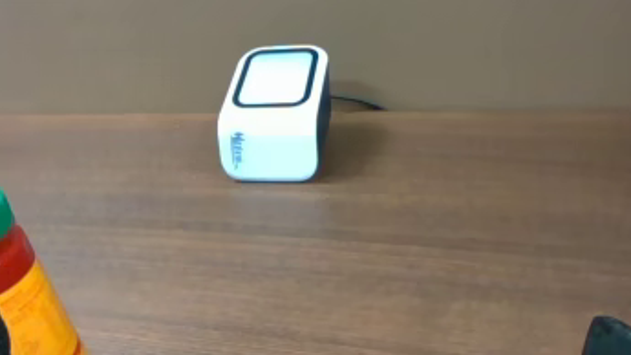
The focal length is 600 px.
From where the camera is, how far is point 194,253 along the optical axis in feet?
1.452

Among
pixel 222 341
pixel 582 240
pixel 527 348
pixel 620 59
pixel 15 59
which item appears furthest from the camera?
pixel 15 59

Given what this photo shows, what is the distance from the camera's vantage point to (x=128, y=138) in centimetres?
64.6

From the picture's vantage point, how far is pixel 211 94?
26.79 inches

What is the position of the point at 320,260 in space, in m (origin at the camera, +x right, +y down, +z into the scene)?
(0.003, 0.057, 0.421)

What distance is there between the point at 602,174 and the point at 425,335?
9.06 inches

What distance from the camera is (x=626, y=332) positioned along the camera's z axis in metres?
0.088

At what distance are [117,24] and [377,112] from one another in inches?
12.25

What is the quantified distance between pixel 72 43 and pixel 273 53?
0.281 metres

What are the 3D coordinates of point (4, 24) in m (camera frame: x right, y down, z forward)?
(-0.378, -0.185, 0.692)

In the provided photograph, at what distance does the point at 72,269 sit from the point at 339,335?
8.35 inches

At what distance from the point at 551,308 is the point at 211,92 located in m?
0.447

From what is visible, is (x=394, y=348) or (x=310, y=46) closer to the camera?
(x=394, y=348)

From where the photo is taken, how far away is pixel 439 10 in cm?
57.2

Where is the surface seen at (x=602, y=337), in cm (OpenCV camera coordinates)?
(4.3, 2.4, 9.3)

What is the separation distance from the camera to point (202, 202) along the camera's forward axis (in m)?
0.509

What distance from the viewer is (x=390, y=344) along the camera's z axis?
0.347 meters

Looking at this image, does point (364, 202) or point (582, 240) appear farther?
point (364, 202)

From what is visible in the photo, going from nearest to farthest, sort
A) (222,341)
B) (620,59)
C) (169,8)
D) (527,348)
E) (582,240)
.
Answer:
1. (527,348)
2. (222,341)
3. (582,240)
4. (620,59)
5. (169,8)

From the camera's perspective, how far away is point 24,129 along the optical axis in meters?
0.705

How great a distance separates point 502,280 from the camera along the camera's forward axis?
1.260 ft

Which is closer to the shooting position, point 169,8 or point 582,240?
point 582,240

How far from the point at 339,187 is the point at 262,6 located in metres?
0.226
